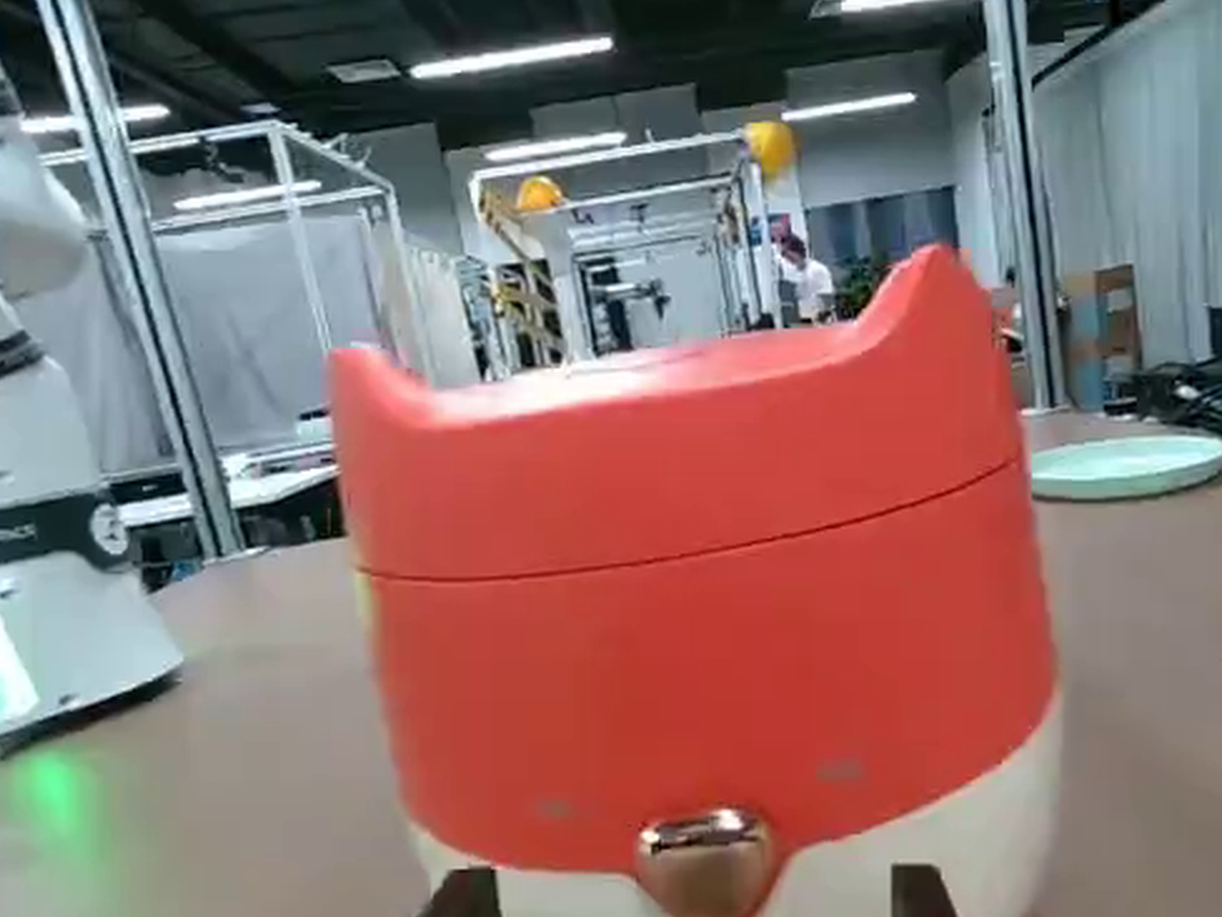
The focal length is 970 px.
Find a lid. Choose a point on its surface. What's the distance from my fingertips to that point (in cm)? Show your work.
Where the fingertips would meet: at (701, 892), depth ≈ 15.6 cm
Lid: at (732, 442), depth ≈ 17.2 cm
Ahead = object depth - fingertip depth = 17.2 - 15.6 = 1.6 cm
Right of the fingertips ≈ 0.5 cm
Down from the fingertips ≈ -7.4 cm
Distance = sqrt(ahead^2 + right^2 + down^2) = sqrt(1.6^2 + 0.5^2 + (-7.4)^2) = 7.6 cm
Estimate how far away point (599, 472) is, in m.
0.172
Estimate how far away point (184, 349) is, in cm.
126.4
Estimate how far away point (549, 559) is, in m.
0.177
